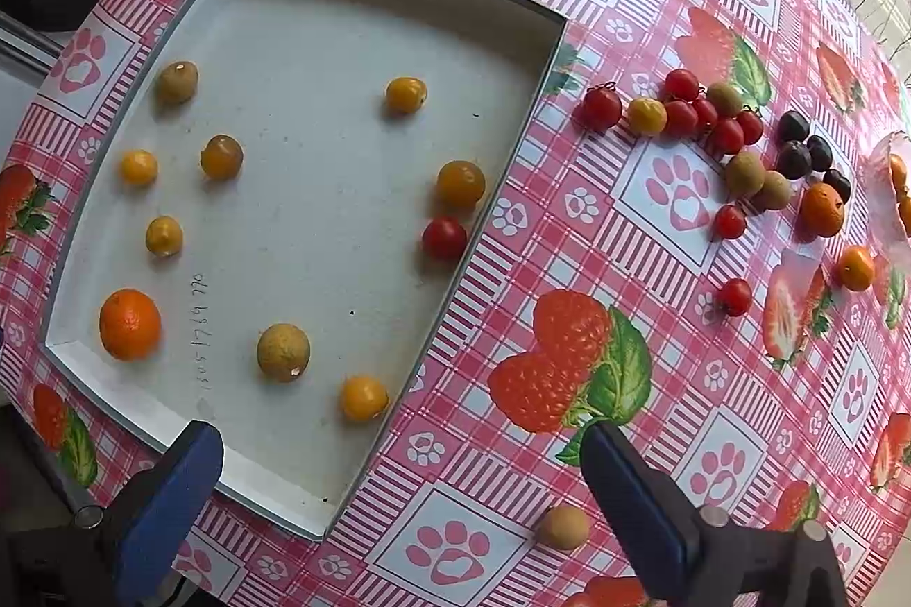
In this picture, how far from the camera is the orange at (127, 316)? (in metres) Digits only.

0.191

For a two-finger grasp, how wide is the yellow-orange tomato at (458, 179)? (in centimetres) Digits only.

2.3

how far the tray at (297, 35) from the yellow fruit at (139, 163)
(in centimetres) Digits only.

12.1

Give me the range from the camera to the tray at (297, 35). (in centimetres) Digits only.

21.4

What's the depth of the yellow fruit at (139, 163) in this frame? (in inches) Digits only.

8.1

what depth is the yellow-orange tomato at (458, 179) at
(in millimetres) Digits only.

193

